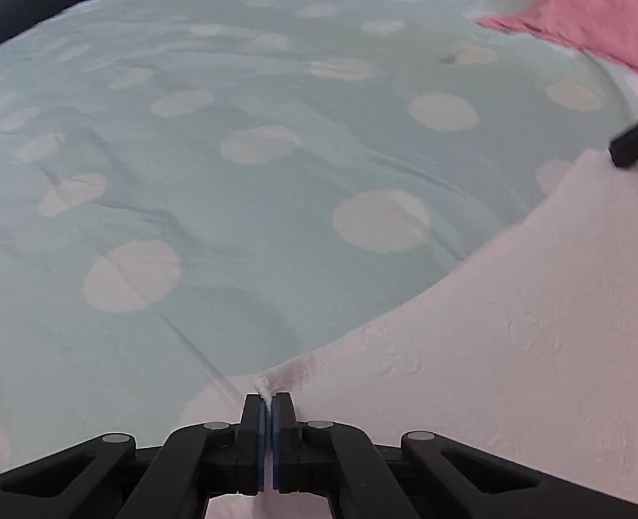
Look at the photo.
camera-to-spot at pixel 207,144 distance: 42 cm.
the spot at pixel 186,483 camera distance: 7 cm.
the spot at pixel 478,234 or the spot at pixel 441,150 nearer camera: The spot at pixel 478,234.
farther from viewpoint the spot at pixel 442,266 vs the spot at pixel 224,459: The spot at pixel 442,266.
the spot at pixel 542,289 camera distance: 24 cm.
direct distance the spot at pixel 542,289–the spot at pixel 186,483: 22 cm.
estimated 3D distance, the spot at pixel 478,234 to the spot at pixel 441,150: 10 cm.
